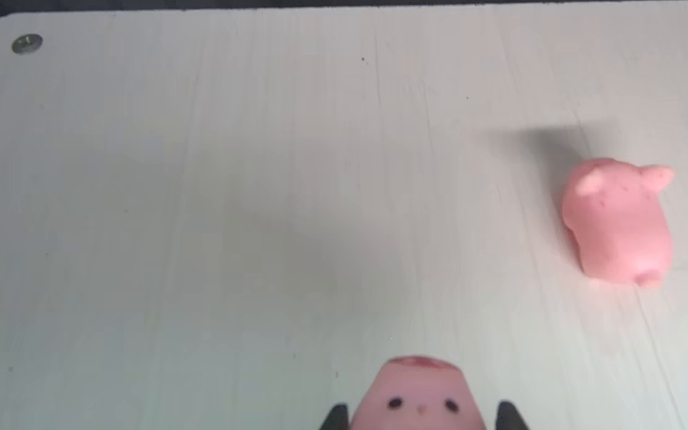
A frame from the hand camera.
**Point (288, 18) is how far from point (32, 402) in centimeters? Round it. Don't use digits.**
Seventeen centimetres

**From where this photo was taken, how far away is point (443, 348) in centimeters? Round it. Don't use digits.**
Fourteen centimetres

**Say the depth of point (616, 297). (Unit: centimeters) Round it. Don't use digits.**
Fourteen centimetres

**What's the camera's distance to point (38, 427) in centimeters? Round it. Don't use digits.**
Fourteen centimetres

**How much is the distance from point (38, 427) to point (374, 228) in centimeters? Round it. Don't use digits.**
Eleven centimetres

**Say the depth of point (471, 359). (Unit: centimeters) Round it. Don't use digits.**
Fourteen centimetres

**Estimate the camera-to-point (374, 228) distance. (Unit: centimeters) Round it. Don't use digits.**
Sixteen centimetres

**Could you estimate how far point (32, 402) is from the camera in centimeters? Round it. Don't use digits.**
Fifteen centimetres

